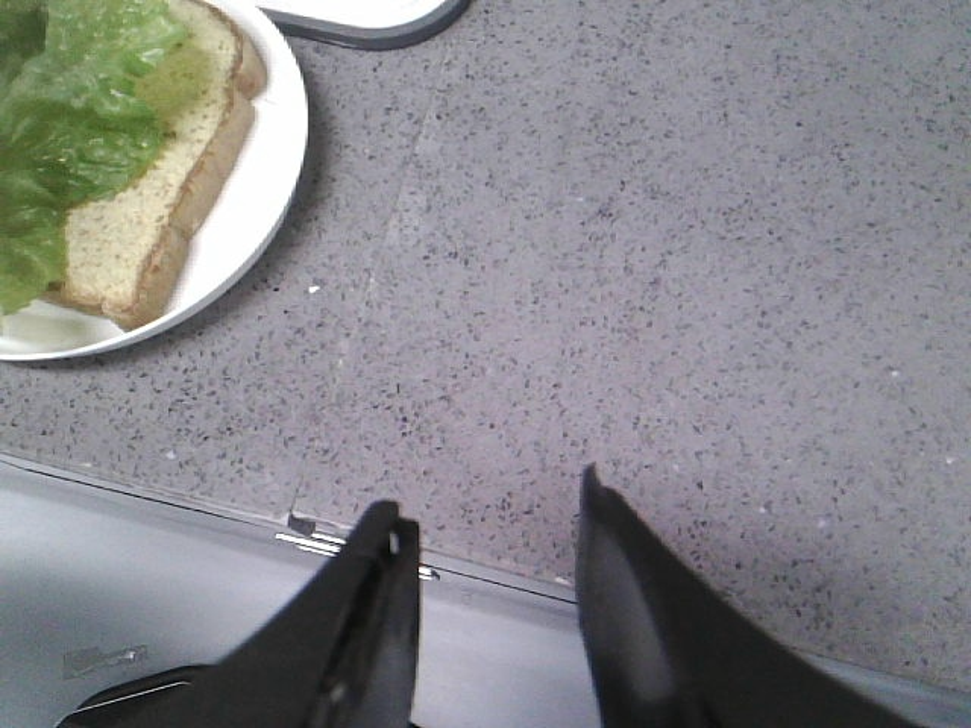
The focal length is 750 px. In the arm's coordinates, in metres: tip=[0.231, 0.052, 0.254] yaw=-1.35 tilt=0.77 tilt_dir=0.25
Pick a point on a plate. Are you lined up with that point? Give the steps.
Plate: at (237, 231)
Going straight down, the gripper lands at: (513, 617)
Offset right in the image: about -0.102 m
Offset up in the image: about 0.140 m
Image right, in the arm's axes = (cos(yaw), sin(yaw)) = (cos(-1.35), sin(-1.35)) = (0.219, -0.976)
Image up, in the arm's axes = (-sin(yaw), cos(yaw)) = (0.976, 0.219)
Move = offset right * image right + offset up * image up = -0.102 * (0.219, -0.976) + 0.140 * (0.976, 0.219) = (0.114, 0.130) m
Goal = tip + move = (0.231, 0.052) + (0.114, 0.130) = (0.345, 0.182) m
Length of the move = sqrt(0.114^2 + 0.130^2) = 0.173 m
Lined up (within 0.02 m)? 0.173 >= 0.02, so no
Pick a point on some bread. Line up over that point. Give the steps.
Bread: at (129, 238)
Going straight down, the gripper lands at: (513, 617)
Offset right in the image: about -0.137 m
Offset up in the image: about 0.131 m
Image right, in the arm's axes = (cos(yaw), sin(yaw)) = (cos(-1.35), sin(-1.35)) = (0.219, -0.976)
Image up, in the arm's axes = (-sin(yaw), cos(yaw)) = (0.976, 0.219)
Move = offset right * image right + offset up * image up = -0.137 * (0.219, -0.976) + 0.131 * (0.976, 0.219) = (0.098, 0.162) m
Goal = tip + move = (0.231, 0.052) + (0.098, 0.162) = (0.329, 0.214) m
Length of the move = sqrt(0.098^2 + 0.162^2) = 0.189 m
Lined up before moving (within 0.02 m)? 0.189 >= 0.02, so no
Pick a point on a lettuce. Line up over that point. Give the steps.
Lettuce: at (79, 132)
Going straight down, the gripper lands at: (513, 617)
Offset right in the image: about -0.152 m
Offset up in the image: about 0.165 m
Image right, in the arm's axes = (cos(yaw), sin(yaw)) = (cos(-1.35), sin(-1.35)) = (0.219, -0.976)
Image up, in the arm's axes = (-sin(yaw), cos(yaw)) = (0.976, 0.219)
Move = offset right * image right + offset up * image up = -0.152 * (0.219, -0.976) + 0.165 * (0.976, 0.219) = (0.128, 0.184) m
Goal = tip + move = (0.231, 0.052) + (0.128, 0.184) = (0.359, 0.236) m
Length of the move = sqrt(0.128^2 + 0.184^2) = 0.224 m
Lined up before moving (within 0.02 m)? 0.224 >= 0.02, so no
